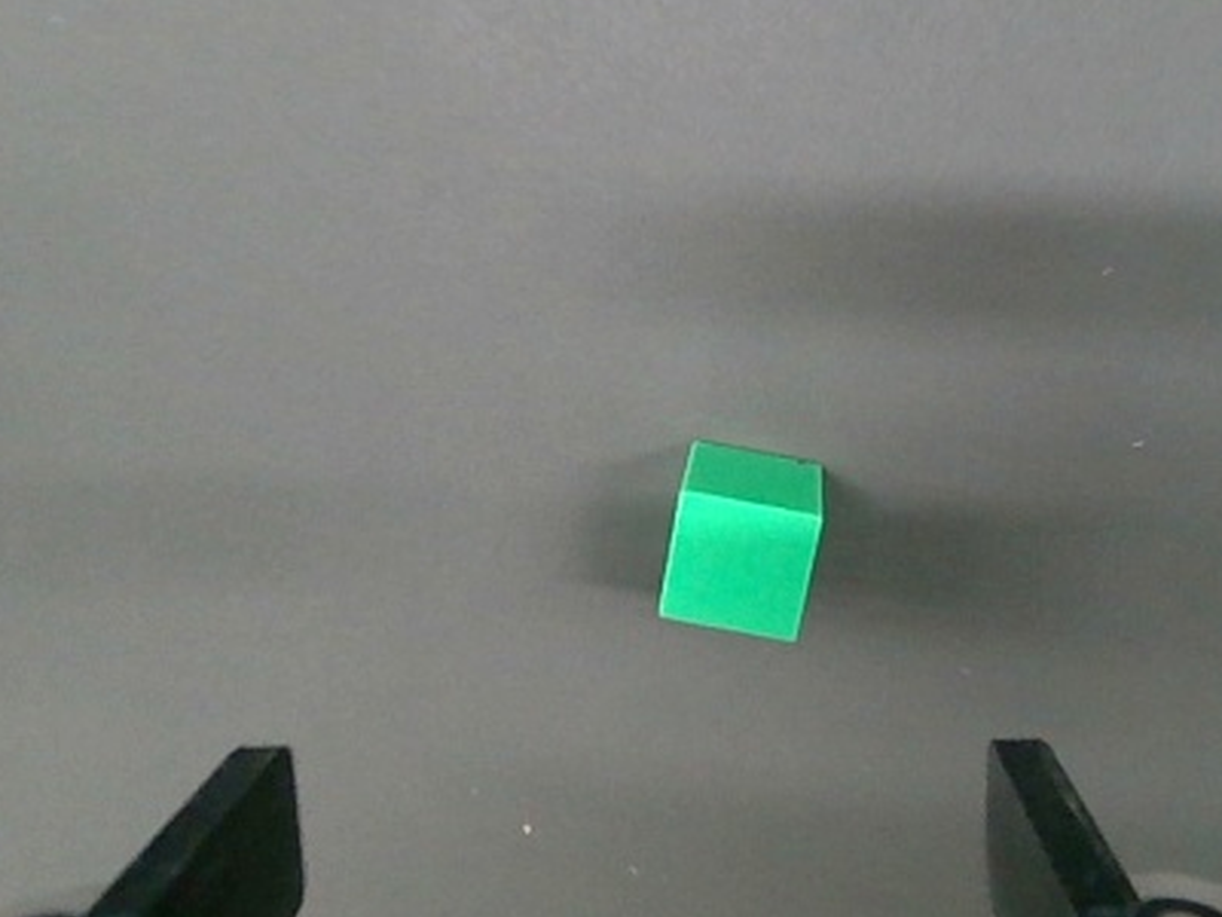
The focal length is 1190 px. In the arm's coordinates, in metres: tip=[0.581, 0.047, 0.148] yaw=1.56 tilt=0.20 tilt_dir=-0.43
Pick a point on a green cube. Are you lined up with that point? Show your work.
Green cube: pixel (750, 505)
Where the gripper would land: (719, 500)
Gap right in the image ≈ 0.007 m
Gap up in the image ≈ -0.001 m
Image right, in the arm's axes = (cos(yaw), sin(yaw)) = (cos(1.56), sin(1.56)) = (0.011, 1.000)
Image up, in the arm's axes = (-sin(yaw), cos(yaw)) = (-1.000, 0.011)
Move = gap right × image right + gap up × image up = 0.007 × (0.011, 1.000) + (-0.001) × (-1.000, 0.011) = (0.001, 0.007) m
Target = tip + move = (0.581, 0.047) + (0.001, 0.007) = (0.582, 0.054) m
Distance to move = √(0.001² + 0.007²) = 0.007 m
Lined up (within 0.02 m)? 0.007 < 0.02, so yes
